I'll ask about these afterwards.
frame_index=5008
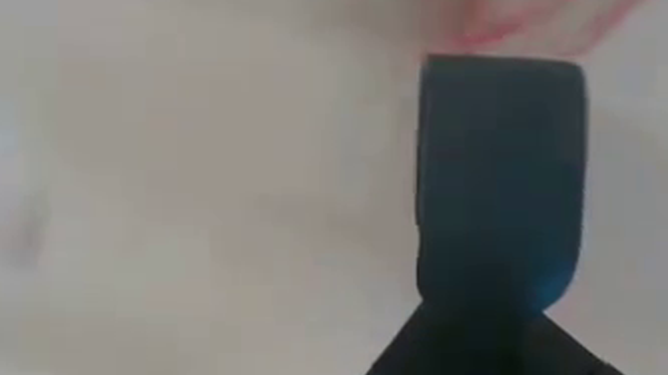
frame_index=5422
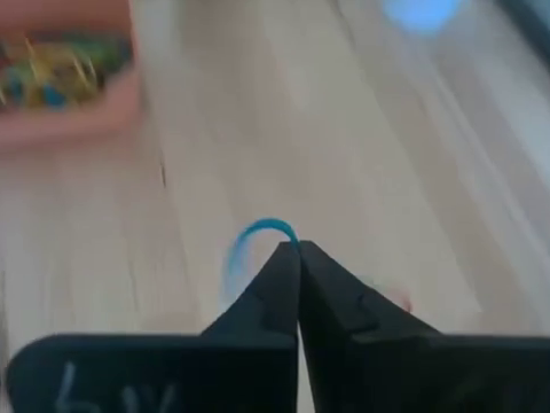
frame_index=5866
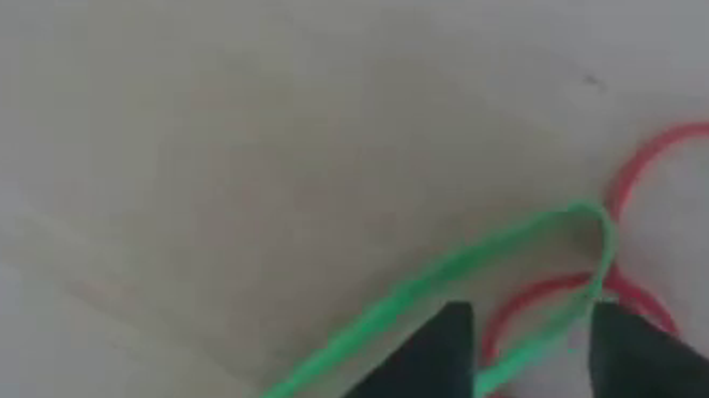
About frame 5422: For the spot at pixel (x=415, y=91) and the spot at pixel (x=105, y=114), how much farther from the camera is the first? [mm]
121
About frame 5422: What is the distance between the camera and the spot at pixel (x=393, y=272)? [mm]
336
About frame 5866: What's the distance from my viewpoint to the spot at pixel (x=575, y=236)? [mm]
113
